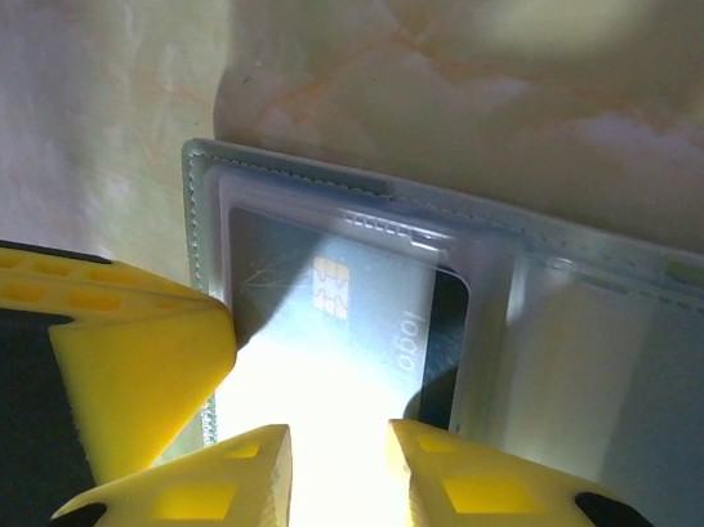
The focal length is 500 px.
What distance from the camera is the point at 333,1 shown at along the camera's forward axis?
8.8cm

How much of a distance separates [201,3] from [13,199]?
0.572 feet

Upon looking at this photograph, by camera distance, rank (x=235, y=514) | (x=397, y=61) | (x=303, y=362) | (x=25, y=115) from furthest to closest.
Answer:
(x=25, y=115), (x=303, y=362), (x=397, y=61), (x=235, y=514)

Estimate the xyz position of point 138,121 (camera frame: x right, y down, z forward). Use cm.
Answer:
(-6.1, -4.1, 14.0)

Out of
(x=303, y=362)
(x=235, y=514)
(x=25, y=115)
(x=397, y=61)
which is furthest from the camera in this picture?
(x=25, y=115)

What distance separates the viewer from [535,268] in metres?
0.07

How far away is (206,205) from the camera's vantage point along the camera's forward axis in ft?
0.37

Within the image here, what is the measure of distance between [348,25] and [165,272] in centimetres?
10.0

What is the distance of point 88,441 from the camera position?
0.279ft

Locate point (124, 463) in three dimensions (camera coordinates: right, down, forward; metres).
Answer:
(-0.041, 0.036, 0.090)

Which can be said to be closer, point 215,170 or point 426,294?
point 426,294

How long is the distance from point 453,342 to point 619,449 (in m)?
0.03

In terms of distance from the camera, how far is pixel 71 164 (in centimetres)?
17.6

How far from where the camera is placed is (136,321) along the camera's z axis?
0.09m

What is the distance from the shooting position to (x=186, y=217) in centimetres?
13.6

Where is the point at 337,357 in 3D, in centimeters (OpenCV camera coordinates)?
(-0.3, 1.8, 9.8)

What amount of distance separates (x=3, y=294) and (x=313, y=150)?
0.07 meters

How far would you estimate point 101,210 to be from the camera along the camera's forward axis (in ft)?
0.56

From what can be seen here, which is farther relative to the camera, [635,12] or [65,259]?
[65,259]

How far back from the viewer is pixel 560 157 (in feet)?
0.24

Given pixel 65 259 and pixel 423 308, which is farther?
pixel 65 259

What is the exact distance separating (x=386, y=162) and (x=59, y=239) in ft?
0.56
